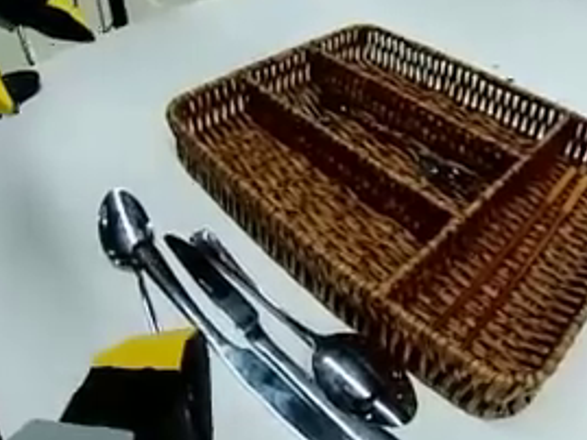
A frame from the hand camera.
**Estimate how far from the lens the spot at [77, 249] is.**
13.9 inches.

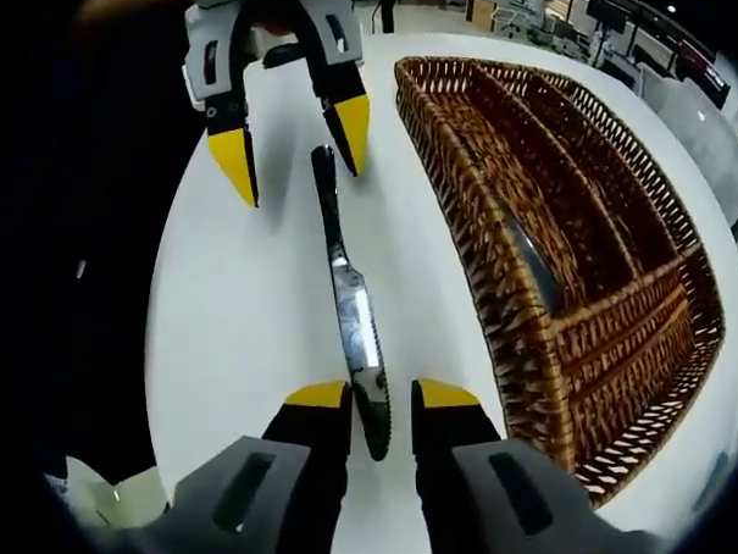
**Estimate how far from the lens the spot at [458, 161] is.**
4.8 inches.

